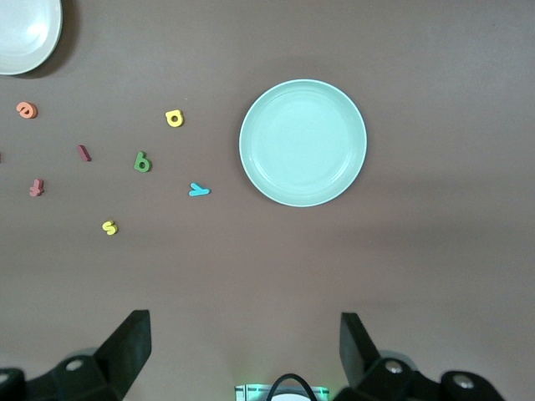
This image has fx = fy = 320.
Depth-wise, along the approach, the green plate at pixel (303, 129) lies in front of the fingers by 14.7 inches.
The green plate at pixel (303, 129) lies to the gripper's right.
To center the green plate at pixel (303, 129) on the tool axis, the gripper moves 2.7 inches right and 5.2 inches up.
